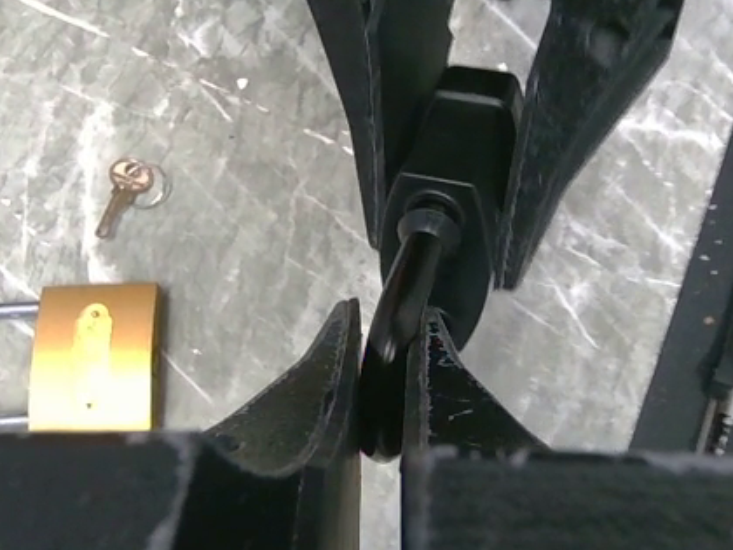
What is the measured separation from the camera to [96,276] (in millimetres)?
333

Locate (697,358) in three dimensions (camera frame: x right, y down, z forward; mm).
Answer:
(170, 43, 340)

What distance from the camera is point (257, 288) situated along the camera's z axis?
1.097ft

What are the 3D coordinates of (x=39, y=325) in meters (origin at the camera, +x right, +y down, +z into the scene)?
(-0.141, 0.022, 0.308)

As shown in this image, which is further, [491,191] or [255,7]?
[255,7]

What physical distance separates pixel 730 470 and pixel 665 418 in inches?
12.95

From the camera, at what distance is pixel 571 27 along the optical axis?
117 millimetres

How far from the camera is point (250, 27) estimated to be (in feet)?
1.22

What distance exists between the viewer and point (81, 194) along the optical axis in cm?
34.3

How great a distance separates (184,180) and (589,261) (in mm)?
209

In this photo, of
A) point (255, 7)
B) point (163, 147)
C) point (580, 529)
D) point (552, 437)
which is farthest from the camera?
point (255, 7)

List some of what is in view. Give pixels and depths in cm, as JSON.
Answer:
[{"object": "loose key", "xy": [123, 192], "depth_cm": 34.2}, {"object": "brass padlock", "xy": [91, 358], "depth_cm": 30.5}, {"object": "desk", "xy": [77, 44], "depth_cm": 36.5}]

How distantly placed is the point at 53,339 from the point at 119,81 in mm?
139

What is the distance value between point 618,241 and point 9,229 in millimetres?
302

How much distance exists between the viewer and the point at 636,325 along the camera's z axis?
13.26 inches

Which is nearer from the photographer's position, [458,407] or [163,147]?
[458,407]

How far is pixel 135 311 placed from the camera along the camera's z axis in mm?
313

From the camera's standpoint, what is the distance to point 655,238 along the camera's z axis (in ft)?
1.15
